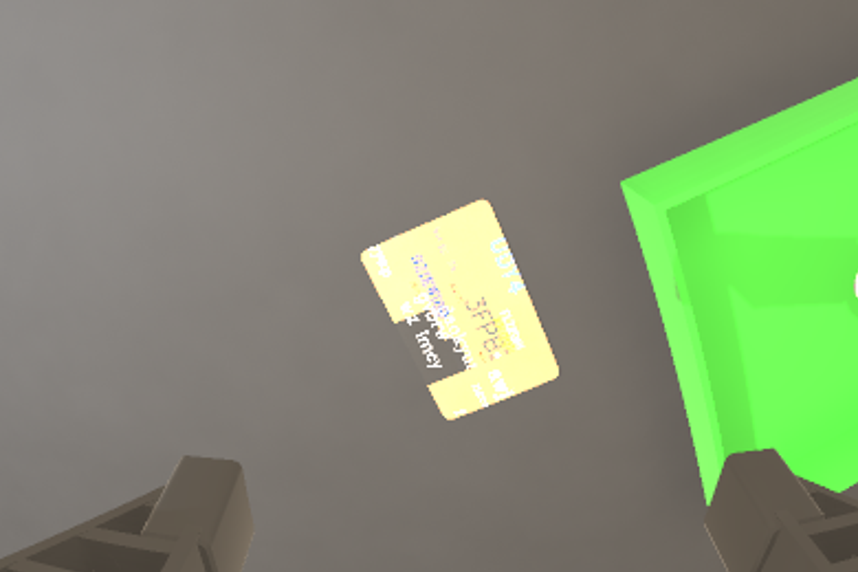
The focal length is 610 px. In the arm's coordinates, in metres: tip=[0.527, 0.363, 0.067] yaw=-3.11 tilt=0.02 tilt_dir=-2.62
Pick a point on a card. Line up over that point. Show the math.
Card: at (463, 309)
Where the gripper would land: (443, 212)
Offset right in the image: about 0.009 m
Offset up in the image: about -0.040 m
Image right, in the arm's axes = (cos(yaw), sin(yaw)) = (cos(-3.11), sin(-3.11)) = (-1.000, -0.032)
Image up, in the arm's axes = (-sin(yaw), cos(yaw)) = (0.032, -1.000)
Move = offset right * image right + offset up * image up = 0.009 * (-1.000, -0.032) + (-0.040) * (0.032, -1.000) = (-0.010, 0.040) m
Goal = tip + move = (0.527, 0.363) + (-0.010, 0.040) = (0.517, 0.403) m
Length of the move = sqrt((-0.010)^2 + 0.040^2) = 0.041 m
Lined up before moving (within 0.02 m)? 0.041 >= 0.02, so no
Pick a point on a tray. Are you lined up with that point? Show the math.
Tray: at (806, 265)
Where the gripper would land: (443, 212)
Offset right in the image: about 0.165 m
Offset up in the image: about -0.020 m
Image right, in the arm's axes = (cos(yaw), sin(yaw)) = (cos(-3.11), sin(-3.11)) = (-1.000, -0.032)
Image up, in the arm's axes = (-sin(yaw), cos(yaw)) = (0.032, -1.000)
Move = offset right * image right + offset up * image up = 0.165 * (-1.000, -0.032) + (-0.020) * (0.032, -1.000) = (-0.166, 0.015) m
Goal = tip + move = (0.527, 0.363) + (-0.166, 0.015) = (0.361, 0.378) m
Length of the move = sqrt((-0.166)^2 + 0.015^2) = 0.167 m
Lined up (within 0.02 m)? 0.167 >= 0.02, so no
